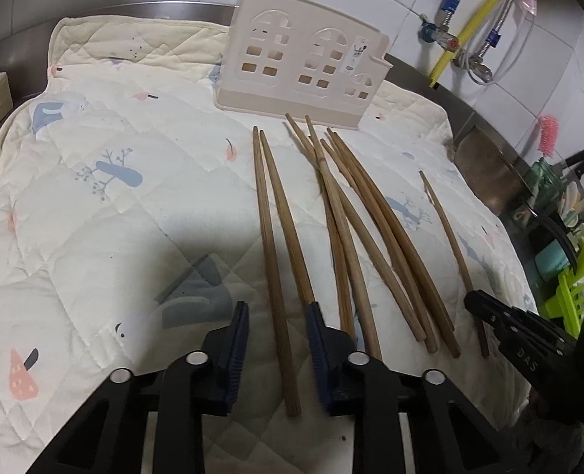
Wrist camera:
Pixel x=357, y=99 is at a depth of 280 millimetres.
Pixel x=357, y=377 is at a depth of 71 millimetres.
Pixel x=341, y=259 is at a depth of 167 millimetres.
